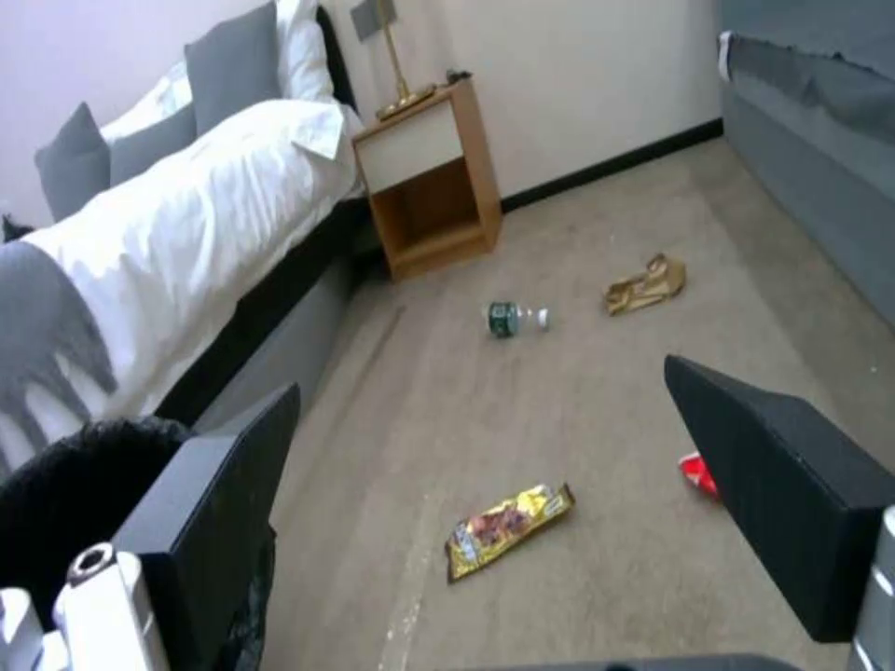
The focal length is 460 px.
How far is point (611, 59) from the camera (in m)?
1.631
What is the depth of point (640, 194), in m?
1.518
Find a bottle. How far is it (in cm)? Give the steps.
Pixel: (514, 319)
Endpoints: (486, 319), (549, 322)
Apparent span = sqrt((549 - 486)**2 + (322 - 319)**2) = 63 px
Actual span ~ 15.3 cm
Depth = focal length * actual span / apparent span = 460 * 15.3 / 63 = 111.7 cm
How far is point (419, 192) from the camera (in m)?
1.943
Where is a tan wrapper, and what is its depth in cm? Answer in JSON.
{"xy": [646, 285], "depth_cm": 102.0}
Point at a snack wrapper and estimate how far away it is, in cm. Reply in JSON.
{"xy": [509, 528], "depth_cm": 70.0}
